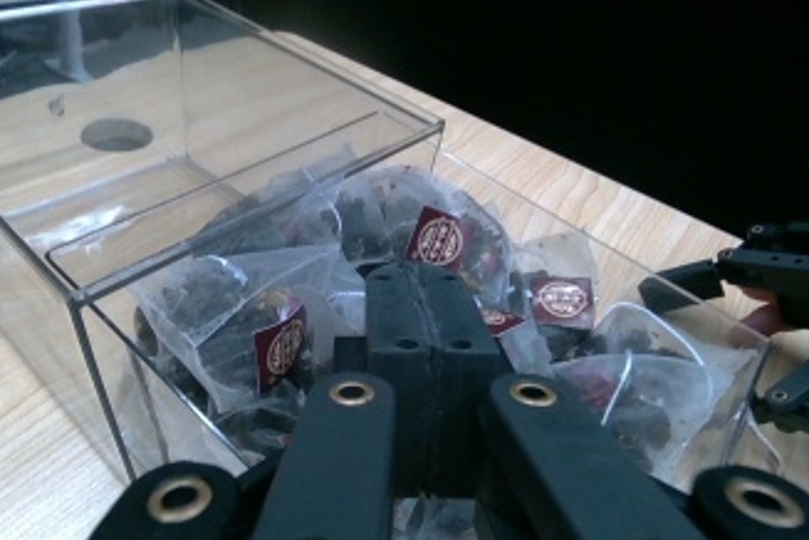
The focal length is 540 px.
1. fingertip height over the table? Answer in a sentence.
I'd estimate 12.8 centimetres.
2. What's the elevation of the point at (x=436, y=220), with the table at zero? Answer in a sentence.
Its height is 10.5 centimetres.
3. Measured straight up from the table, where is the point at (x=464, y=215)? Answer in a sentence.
Its height is 10.7 centimetres.
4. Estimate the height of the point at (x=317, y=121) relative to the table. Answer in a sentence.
It's 8.4 centimetres up.
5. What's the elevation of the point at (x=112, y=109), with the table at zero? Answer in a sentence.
Its height is 5.2 centimetres.
